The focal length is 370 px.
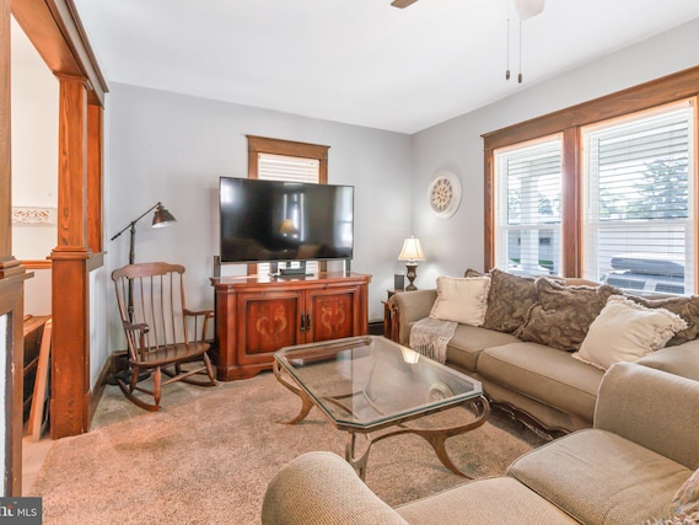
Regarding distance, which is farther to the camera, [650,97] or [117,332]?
[117,332]

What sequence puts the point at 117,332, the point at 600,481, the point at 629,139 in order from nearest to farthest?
the point at 600,481 < the point at 629,139 < the point at 117,332

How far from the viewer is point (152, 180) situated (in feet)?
11.0

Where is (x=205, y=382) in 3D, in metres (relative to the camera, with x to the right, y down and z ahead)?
(-1.15, 0.97, 2.97)

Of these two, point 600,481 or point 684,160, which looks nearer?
point 600,481

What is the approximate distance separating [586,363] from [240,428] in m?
2.10

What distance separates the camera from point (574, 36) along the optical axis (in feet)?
8.05

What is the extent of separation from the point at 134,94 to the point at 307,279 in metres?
2.25

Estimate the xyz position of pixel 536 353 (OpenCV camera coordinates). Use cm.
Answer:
(116, 57, 229)

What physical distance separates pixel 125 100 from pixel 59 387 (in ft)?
7.96

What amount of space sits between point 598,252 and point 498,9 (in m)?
1.91

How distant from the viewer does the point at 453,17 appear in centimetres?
225

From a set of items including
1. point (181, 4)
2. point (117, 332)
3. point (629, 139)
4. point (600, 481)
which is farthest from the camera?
point (117, 332)

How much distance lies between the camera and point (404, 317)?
3.16 meters

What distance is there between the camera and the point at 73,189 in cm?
223

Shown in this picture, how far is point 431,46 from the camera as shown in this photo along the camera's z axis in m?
2.59

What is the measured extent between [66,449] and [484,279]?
3074 millimetres

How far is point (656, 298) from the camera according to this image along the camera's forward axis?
7.36 feet

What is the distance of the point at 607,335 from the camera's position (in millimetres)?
2050

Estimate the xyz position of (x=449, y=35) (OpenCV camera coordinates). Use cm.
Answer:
(66, -151, 245)

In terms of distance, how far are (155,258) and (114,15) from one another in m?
1.90

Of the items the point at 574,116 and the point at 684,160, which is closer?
the point at 684,160

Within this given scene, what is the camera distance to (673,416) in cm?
127
